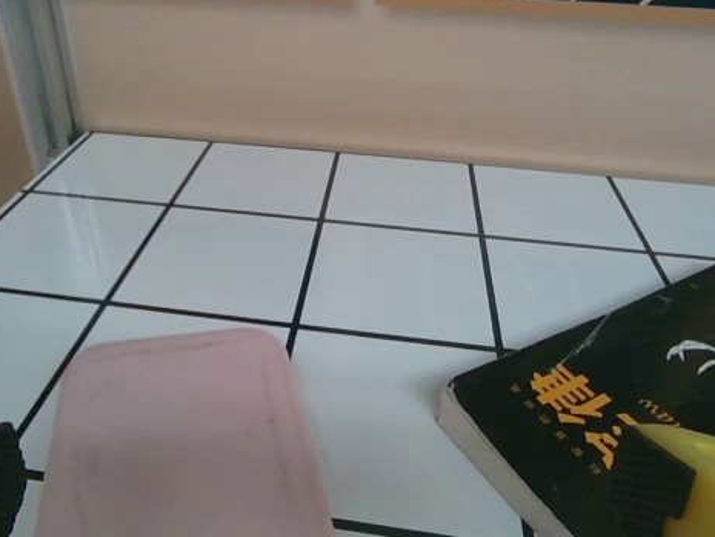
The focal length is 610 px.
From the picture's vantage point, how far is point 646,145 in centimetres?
47.8

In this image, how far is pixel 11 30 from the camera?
16.52 inches

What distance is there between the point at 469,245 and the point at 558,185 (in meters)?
0.11

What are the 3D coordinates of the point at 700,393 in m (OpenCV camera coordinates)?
(0.142, 0.051, 0.266)

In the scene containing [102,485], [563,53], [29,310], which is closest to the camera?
[102,485]

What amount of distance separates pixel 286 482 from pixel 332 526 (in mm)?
22

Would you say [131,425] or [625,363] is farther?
[625,363]

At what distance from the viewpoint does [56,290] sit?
310 mm

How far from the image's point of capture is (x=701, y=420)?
254mm

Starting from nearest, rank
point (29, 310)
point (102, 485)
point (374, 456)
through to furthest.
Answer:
point (102, 485) → point (374, 456) → point (29, 310)

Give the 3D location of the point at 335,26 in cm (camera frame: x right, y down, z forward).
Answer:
(-1.6, -18.1, 44.6)

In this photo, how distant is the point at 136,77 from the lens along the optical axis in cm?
47.6

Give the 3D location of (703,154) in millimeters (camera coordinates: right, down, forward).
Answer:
(264, -87, 479)

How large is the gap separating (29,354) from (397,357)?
0.17 metres

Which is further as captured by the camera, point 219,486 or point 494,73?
point 494,73

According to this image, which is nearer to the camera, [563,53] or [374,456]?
[374,456]

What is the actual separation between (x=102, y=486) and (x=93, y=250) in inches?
6.76

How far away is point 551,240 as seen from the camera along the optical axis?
0.38 meters

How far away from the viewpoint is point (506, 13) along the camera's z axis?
433 mm

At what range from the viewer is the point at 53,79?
46.2 centimetres

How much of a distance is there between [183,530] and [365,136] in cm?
35.4

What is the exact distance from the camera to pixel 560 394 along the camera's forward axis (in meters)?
0.26

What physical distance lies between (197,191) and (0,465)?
331 millimetres
